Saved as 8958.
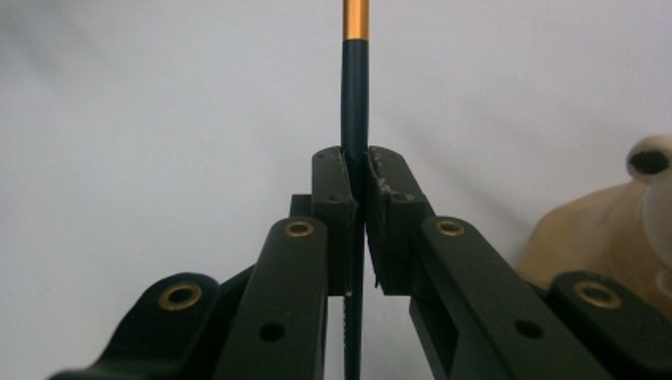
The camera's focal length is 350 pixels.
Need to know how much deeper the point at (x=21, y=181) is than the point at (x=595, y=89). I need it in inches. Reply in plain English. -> The gap is 1.1 in.
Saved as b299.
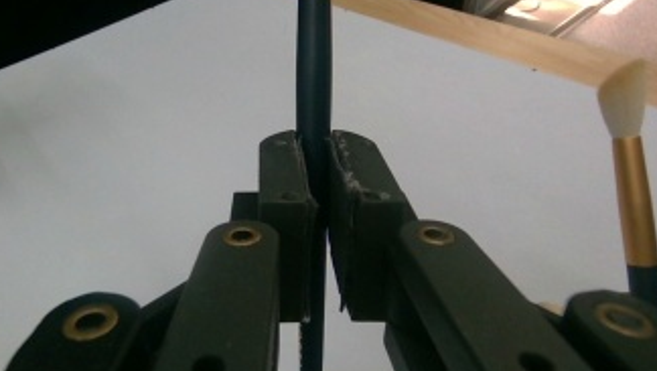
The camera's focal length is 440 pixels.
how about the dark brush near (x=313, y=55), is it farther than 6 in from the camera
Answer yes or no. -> No.
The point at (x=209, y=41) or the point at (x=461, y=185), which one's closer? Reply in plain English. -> The nearer one is the point at (x=461, y=185).
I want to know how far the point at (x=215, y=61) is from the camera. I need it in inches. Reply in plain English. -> Around 15.9 in.
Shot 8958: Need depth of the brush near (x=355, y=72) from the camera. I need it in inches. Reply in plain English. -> It's roughly 3.5 in from the lens.
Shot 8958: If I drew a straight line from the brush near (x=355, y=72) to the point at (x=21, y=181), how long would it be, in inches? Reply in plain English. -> The distance is about 9.1 in.
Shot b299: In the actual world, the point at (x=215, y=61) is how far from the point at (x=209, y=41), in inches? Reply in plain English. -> Roughly 1.7 in in a straight line.
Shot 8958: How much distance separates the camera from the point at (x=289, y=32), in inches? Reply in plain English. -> 9.1 in, roughly.
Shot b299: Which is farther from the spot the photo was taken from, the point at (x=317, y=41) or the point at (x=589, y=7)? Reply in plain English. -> The point at (x=589, y=7) sits farther back.
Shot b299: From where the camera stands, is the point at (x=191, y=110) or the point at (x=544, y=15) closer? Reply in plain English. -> The point at (x=191, y=110) is nearer the lens.
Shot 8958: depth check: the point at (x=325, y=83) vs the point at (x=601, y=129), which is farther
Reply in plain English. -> The point at (x=325, y=83), by depth.
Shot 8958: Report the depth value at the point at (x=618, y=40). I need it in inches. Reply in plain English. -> 7.5 in from the camera.
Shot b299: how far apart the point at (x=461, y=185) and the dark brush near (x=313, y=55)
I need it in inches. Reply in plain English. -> ~8.2 in
